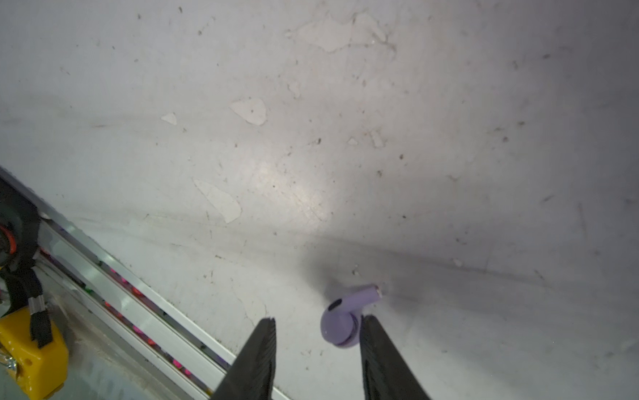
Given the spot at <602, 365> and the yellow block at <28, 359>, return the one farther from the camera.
yellow block at <28, 359>
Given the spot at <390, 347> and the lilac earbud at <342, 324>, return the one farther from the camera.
lilac earbud at <342, 324>
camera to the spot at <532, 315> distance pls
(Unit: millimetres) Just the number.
99
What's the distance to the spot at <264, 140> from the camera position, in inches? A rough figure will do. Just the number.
4
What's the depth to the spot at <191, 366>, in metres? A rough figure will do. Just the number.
0.17
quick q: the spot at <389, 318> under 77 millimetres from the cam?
No
